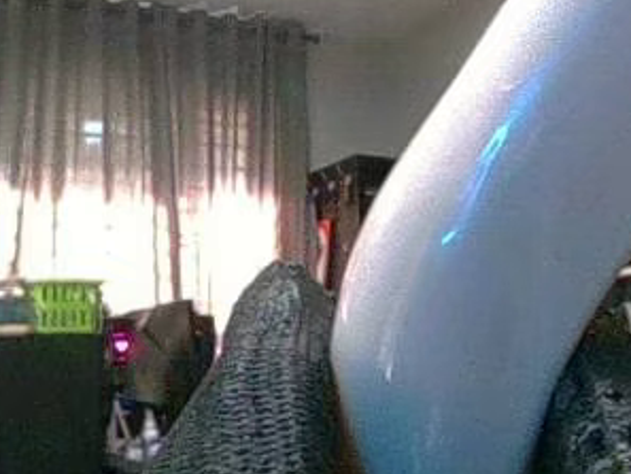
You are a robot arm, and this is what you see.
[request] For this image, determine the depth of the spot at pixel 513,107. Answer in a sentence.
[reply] The depth is 7.3 cm.
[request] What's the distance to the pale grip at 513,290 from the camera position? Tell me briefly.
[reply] Around 7.1 cm.
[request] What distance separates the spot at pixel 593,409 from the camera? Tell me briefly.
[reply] Estimated at 6.8 cm.
